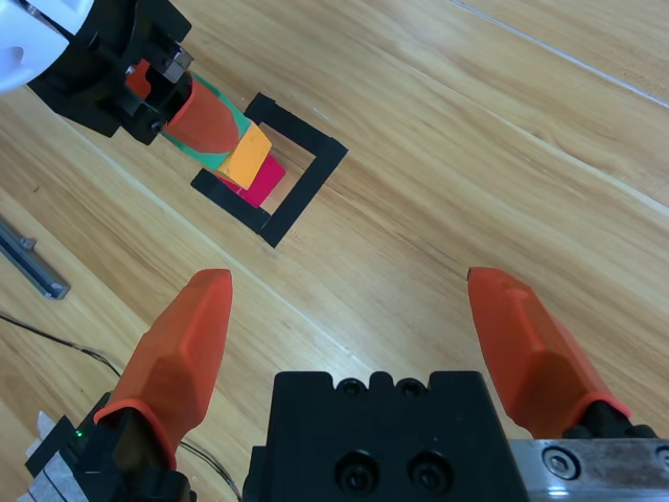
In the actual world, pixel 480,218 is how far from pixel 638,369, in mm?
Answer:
147 millimetres
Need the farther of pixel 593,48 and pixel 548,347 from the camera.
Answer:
pixel 593,48
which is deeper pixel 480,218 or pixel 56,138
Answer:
pixel 56,138
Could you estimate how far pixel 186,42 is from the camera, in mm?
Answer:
390 millimetres
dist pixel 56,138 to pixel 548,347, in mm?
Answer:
471 millimetres
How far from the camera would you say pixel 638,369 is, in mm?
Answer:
275 millimetres
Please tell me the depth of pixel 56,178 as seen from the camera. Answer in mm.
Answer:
397 millimetres
